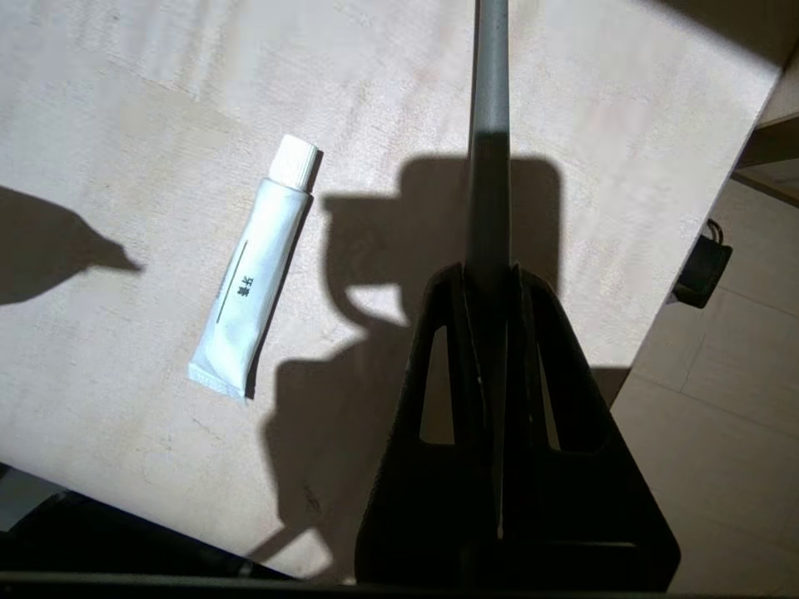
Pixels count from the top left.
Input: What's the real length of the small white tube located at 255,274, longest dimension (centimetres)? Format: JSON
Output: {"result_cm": 7.3}
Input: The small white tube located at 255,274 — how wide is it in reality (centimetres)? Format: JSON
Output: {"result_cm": 1.5}
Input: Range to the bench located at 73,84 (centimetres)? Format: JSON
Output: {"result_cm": 14.1}
